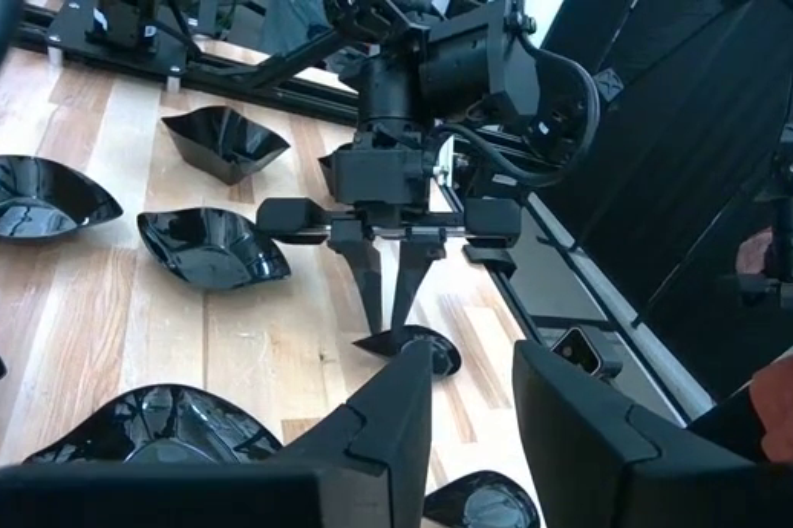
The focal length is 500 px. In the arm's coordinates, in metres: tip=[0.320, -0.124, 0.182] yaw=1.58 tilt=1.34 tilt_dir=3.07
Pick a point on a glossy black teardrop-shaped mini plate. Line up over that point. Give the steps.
Glossy black teardrop-shaped mini plate: pixel (20, 198)
Spot straight below the gripper: below the picture
Error right in the picture ≈ -0.252 m
Error up in the picture ≈ 0.227 m
Picture right, in the arm's axes = (cos(yaw), sin(yaw)) = (cos(1.58), sin(1.58)) = (-0.009, 1.000)
Picture up, in the arm's axes = (-sin(yaw), cos(yaw)) = (-1.000, -0.009)
Move = error right × picture right + error up × picture up = -0.252 × (-0.009, 1.000) + 0.227 × (-1.000, -0.009) = (-0.225, -0.254) m
Goal = tip + move = (0.320, -0.124) + (-0.225, -0.254) = (0.095, -0.378) m
Distance to move = √((-0.225)² + (-0.254)²) = 0.339 m
Lined up before moving (within 0.02 m)? 0.339 ≥ 0.02, so no
